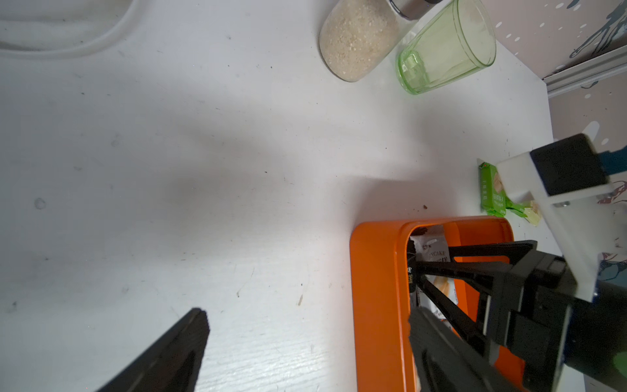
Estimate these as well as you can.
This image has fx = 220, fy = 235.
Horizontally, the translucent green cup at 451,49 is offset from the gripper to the right.
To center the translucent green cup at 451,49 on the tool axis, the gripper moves 13.8 cm right and 10.7 cm up.
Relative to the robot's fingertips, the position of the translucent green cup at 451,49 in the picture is higher.
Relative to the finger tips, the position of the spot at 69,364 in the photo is lower.
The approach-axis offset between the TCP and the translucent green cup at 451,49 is 18.7 cm.
